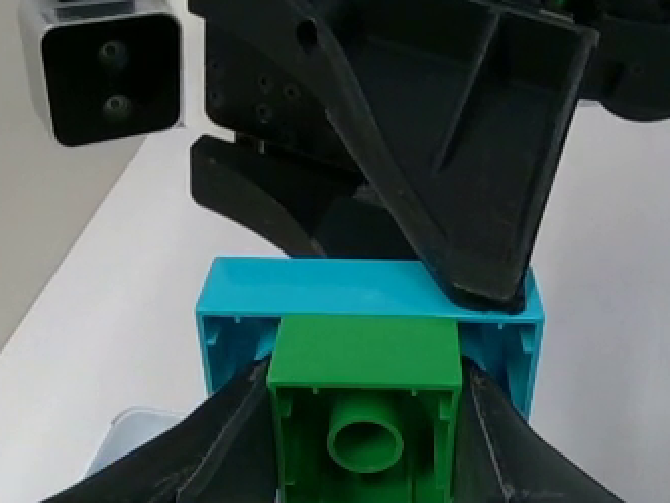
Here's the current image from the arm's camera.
> nearer the camera? the green brick at column 362, row 417 or the point at column 354, row 223
the green brick at column 362, row 417
> Estimate the real-world distance between the green brick at column 362, row 417 and the point at column 239, row 217. In cm, please.
about 11.9 centimeters
> Tell me which of the point at column 668, row 247 and the point at column 239, row 217 is more distant from the lens.
the point at column 668, row 247
> Looking at this photo, is the point at column 164, row 166 or the point at column 449, row 134 farther from where the picture was taken?
the point at column 164, row 166
